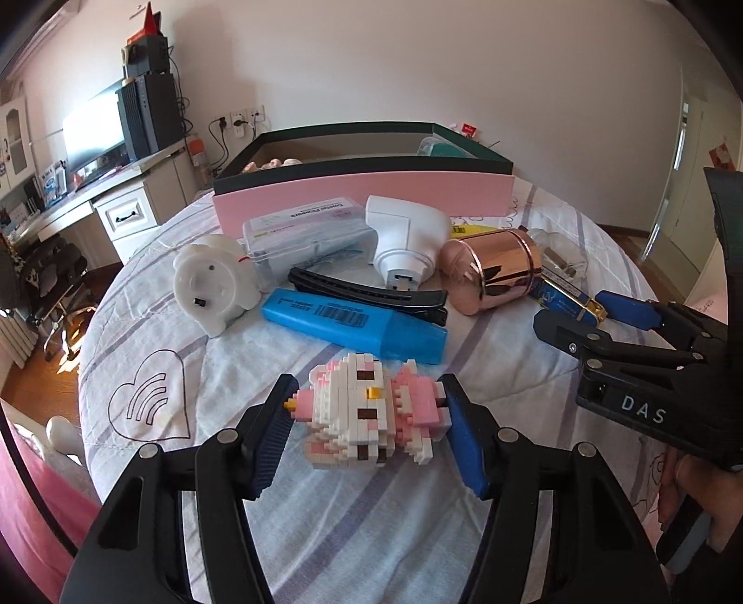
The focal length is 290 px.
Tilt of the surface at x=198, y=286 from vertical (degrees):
17°
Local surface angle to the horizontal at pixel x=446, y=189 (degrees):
89°
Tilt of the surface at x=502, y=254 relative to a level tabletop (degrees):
25°
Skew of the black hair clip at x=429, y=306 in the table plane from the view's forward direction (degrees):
69°
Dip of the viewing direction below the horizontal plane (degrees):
43°
